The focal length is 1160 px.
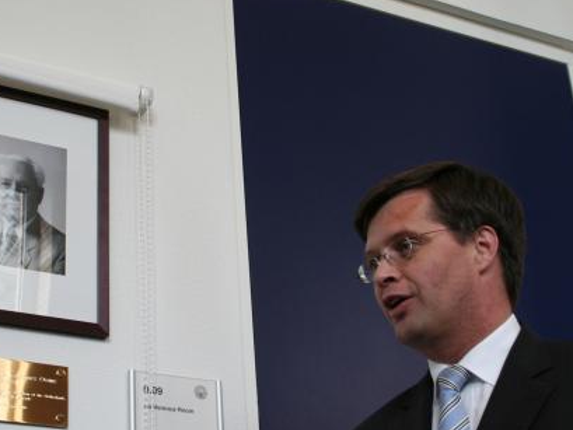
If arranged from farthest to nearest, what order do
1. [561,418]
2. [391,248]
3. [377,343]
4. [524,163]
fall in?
[524,163] > [377,343] > [391,248] > [561,418]

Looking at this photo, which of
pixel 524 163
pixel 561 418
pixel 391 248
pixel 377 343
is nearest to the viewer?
pixel 561 418

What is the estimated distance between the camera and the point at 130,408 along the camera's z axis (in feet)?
6.56

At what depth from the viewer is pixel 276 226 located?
2412 mm

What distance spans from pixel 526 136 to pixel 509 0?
1.36 feet

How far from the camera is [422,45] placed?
2.91 metres

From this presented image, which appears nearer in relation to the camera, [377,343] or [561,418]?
[561,418]

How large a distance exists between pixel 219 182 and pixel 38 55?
436mm

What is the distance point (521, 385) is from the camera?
69.0 inches

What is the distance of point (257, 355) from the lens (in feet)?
7.33

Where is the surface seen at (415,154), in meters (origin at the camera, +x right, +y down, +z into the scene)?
(0.30, -0.14, 2.71)

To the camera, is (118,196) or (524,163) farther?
(524,163)

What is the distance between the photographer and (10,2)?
2.27 m

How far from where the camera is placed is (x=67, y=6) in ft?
7.71

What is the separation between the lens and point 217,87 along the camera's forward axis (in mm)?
2465

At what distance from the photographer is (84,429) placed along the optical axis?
195cm

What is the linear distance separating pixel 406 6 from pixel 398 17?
6 centimetres

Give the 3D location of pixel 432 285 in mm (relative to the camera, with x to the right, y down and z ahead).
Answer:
(243, 117, 1934)

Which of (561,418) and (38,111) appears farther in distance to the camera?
(38,111)

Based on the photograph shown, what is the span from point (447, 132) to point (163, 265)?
36.2 inches

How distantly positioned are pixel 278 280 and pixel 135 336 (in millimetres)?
377

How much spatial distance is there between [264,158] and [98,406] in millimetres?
727

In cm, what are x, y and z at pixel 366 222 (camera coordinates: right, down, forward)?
(15, 1, 215)
